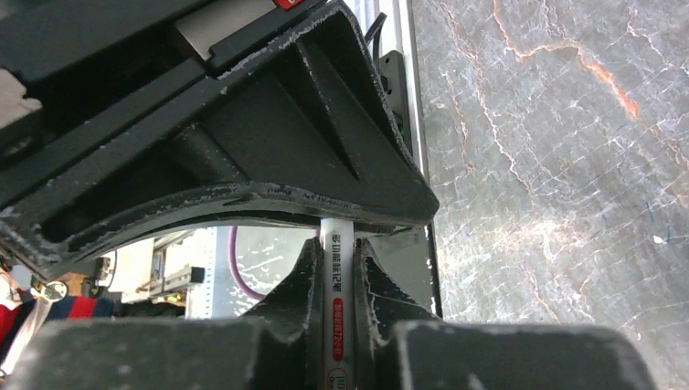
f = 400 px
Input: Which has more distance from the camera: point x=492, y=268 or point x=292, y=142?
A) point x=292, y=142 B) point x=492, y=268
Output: B)
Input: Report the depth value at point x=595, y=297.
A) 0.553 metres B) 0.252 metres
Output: B)
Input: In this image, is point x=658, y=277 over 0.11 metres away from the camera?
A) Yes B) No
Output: A)
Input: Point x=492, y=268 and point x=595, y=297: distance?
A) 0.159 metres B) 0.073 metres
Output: B)
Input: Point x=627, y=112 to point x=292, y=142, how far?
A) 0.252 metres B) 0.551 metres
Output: A)
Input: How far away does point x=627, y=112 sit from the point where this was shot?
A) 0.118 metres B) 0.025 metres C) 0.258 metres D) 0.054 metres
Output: C)
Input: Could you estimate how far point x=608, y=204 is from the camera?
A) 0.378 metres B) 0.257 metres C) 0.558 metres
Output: B)
